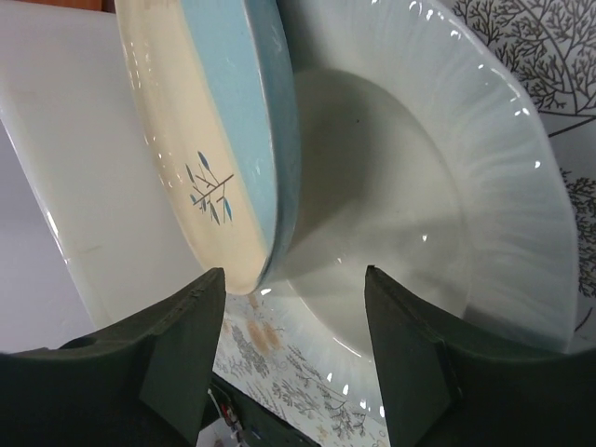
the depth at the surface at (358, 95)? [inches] 5.5 inches.
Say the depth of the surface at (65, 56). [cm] 24.1 centimeters.
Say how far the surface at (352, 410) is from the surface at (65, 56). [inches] 12.5 inches.
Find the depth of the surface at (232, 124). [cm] 15.4 centimeters.
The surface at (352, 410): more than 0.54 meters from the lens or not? No.
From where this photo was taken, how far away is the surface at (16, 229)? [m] 0.823 meters.
